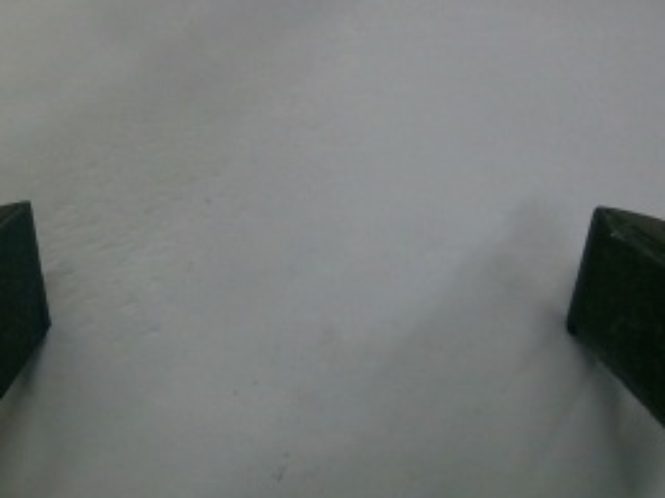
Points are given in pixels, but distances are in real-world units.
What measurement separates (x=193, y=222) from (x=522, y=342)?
0.208 ft

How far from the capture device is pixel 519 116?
124mm

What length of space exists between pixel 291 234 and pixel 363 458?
0.135 ft

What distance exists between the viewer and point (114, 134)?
10.9 cm

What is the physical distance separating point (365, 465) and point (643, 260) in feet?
0.165

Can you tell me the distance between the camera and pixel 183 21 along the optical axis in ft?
0.404

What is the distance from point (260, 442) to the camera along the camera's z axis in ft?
0.295

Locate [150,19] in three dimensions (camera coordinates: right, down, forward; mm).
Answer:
(-42, -53, 122)

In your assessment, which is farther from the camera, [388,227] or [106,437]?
[388,227]

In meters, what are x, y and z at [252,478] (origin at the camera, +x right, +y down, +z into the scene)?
(-0.013, 0.036, 0.088)

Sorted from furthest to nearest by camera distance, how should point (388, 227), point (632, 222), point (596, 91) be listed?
point (596, 91)
point (388, 227)
point (632, 222)

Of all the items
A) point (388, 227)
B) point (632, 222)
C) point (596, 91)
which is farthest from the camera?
point (596, 91)

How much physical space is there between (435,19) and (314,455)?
100mm

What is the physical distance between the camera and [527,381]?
100 millimetres

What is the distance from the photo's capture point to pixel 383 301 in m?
0.102

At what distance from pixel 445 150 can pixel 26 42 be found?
0.094m

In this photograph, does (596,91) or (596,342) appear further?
(596,91)

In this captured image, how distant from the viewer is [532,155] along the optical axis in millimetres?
120

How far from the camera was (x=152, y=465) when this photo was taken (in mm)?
86

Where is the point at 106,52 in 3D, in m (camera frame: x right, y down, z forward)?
(-0.050, -0.043, 0.117)

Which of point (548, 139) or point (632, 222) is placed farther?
point (548, 139)

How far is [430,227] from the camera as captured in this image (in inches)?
4.32
